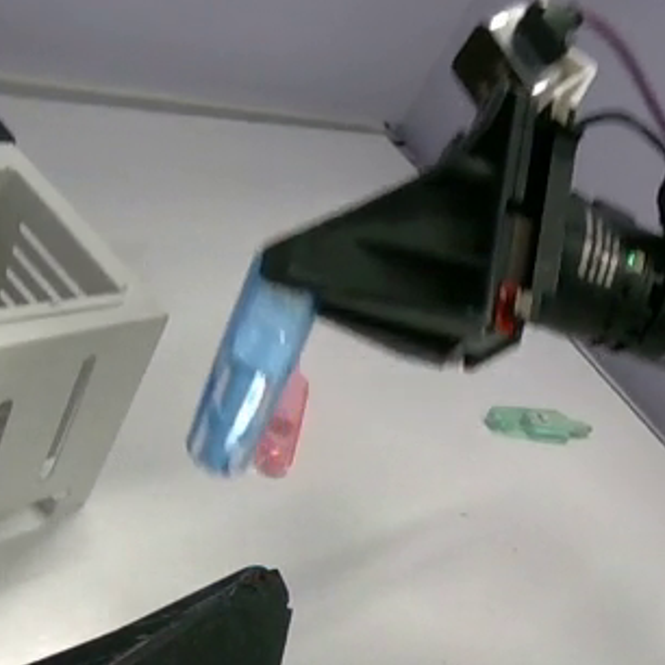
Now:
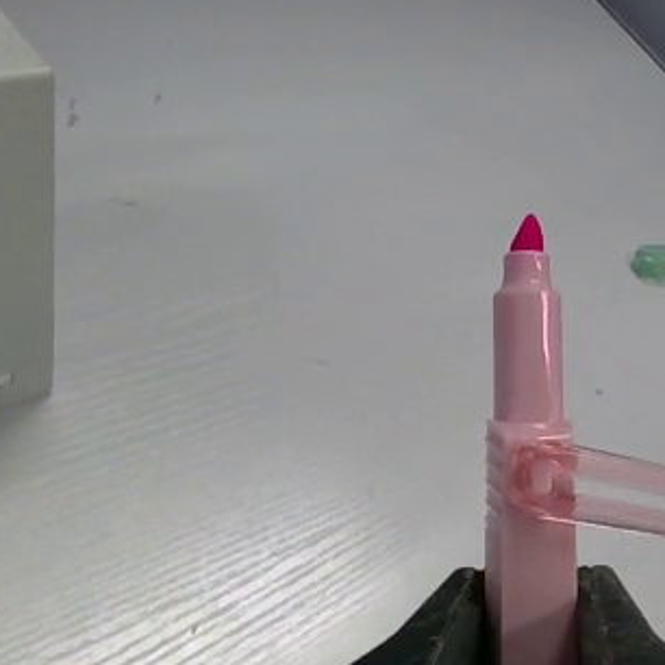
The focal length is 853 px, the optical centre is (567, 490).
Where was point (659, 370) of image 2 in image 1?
[507, 499]
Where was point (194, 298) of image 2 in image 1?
[176, 439]
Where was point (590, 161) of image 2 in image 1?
hidden
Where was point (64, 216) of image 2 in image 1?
hidden
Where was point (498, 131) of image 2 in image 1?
hidden
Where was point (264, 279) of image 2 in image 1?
hidden
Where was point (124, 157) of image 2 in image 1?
hidden
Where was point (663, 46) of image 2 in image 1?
hidden
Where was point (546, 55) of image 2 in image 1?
hidden
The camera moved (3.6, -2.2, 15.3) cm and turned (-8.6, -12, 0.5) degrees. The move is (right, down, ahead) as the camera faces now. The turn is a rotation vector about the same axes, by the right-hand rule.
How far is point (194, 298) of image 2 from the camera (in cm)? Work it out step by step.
In image 1: (176, 439)
Lens distortion: small
Without the rotation = (176, 439) rotated by (8.6, 12, -0.5) degrees = (370, 319)
Disparity in x = 370 - 194 = 176 px
Pixels from centre = 370 - 567 = -197 px
Depth = (focal length * move right - pixels from centre * move ahead) / disparity = (853 * 3.6 - (-197) * 15.3) / 176 = (3070.8 - (-3014.1)) / 176 = 6084.9 / 176 = 34.6 cm
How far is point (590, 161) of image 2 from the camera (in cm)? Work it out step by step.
In image 1: hidden, so can't triangulate
Estimated depth ~ 54.6 cm
